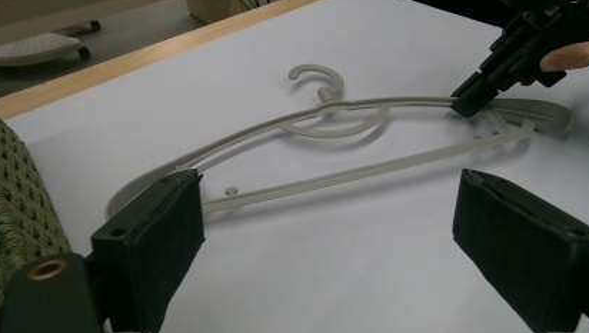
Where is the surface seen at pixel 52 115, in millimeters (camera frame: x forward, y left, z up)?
(336, 265, 56)

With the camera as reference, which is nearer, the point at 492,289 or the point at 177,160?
the point at 492,289

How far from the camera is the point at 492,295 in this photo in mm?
206

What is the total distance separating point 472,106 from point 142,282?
33.5 centimetres

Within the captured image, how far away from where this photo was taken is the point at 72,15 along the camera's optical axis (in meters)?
1.16

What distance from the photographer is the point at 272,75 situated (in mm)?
393

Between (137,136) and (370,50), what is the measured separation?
1.064 feet

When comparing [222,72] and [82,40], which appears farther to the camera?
[82,40]

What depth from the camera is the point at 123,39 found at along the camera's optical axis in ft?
5.72

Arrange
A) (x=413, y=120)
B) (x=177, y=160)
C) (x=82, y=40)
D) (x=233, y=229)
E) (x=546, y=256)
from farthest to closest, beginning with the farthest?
(x=82, y=40), (x=413, y=120), (x=177, y=160), (x=233, y=229), (x=546, y=256)

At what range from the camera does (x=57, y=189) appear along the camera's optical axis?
268mm

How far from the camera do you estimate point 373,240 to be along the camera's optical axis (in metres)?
0.23

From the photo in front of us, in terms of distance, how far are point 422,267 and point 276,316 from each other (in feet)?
0.35

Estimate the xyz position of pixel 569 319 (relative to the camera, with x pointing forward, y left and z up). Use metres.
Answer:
(0.065, -0.058, -0.032)

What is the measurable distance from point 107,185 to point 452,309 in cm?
28.7

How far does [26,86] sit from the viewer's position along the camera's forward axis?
4.653 feet

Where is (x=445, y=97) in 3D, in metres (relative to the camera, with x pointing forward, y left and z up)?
(0.335, -0.164, 0.075)

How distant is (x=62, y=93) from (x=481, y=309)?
0.50 metres

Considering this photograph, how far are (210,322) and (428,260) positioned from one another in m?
0.15

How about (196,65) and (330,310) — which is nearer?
(330,310)

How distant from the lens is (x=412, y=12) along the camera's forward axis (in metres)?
0.53

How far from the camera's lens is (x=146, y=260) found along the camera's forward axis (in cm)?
6.8

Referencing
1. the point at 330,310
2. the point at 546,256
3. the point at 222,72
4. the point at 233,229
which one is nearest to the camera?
the point at 546,256
